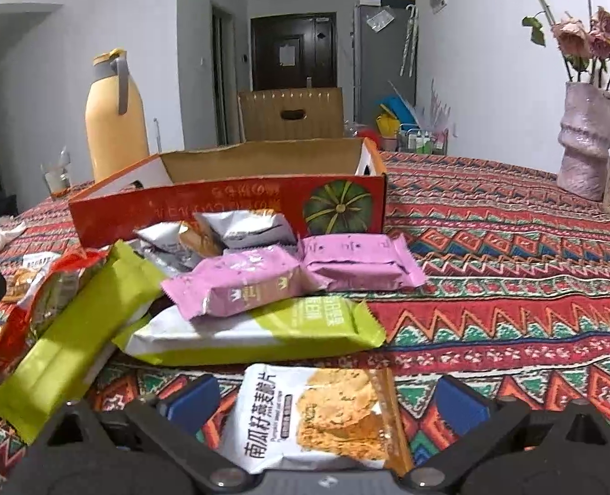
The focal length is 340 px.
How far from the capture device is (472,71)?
1.420 metres

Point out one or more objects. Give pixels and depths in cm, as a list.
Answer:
- oat crisp packet [317, 418]: 13.2 cm
- table [533, 288]: 23.4 cm
- open red cardboard box [219, 206]: 29.0 cm

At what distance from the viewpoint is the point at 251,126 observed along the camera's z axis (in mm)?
1208

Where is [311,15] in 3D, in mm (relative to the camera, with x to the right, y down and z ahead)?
(22, -3318, 3982)

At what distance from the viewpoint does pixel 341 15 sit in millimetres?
3924

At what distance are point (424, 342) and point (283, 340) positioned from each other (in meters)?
0.085

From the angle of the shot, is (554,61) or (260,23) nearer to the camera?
(554,61)

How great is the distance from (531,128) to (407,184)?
0.825m

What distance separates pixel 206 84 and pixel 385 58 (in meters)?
1.763

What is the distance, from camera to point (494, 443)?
0.056 metres

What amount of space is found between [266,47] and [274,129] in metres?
3.923

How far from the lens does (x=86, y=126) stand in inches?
23.88

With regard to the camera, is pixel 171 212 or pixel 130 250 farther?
pixel 171 212

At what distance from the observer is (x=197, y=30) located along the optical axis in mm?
2675

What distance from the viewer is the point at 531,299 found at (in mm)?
219

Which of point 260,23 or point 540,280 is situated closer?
point 540,280

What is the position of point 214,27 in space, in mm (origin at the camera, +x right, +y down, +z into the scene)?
(-1029, -2479, 3102)

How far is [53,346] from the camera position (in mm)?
146
